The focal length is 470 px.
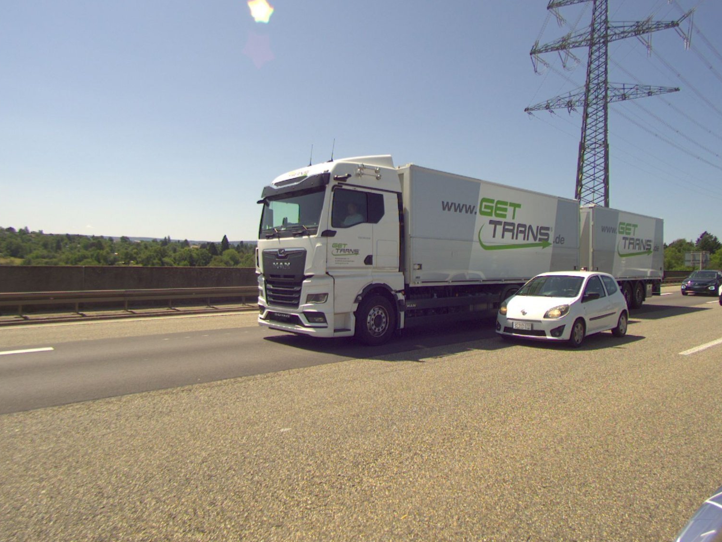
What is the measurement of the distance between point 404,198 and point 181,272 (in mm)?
9283

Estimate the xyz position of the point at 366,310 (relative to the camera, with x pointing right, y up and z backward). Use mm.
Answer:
(102, -719, -9156)

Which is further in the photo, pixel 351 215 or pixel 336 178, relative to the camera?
pixel 351 215

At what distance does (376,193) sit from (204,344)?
4421 mm

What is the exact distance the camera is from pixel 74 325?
11653mm

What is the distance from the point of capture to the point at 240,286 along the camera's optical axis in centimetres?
1621

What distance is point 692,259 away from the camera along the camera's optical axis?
59768mm

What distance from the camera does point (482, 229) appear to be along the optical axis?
1165cm

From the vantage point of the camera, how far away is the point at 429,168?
10359 mm

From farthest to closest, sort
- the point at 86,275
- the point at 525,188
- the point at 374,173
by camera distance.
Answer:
the point at 86,275 → the point at 525,188 → the point at 374,173

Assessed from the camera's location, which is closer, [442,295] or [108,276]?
[442,295]

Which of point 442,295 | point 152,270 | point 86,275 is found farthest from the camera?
point 152,270

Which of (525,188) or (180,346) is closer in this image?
(180,346)

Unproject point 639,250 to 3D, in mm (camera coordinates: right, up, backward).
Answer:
(10695, 769, -18783)

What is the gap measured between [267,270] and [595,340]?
705 centimetres

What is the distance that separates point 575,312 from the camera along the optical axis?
30.9 feet

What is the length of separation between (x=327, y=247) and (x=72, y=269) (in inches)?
374

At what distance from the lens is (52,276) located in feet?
43.9

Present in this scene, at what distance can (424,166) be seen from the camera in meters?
10.2

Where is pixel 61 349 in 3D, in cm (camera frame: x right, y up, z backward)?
(-536, -135, -829)

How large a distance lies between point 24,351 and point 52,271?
6.27 m

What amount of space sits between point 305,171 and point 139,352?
4491 mm

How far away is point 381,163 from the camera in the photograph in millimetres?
9939
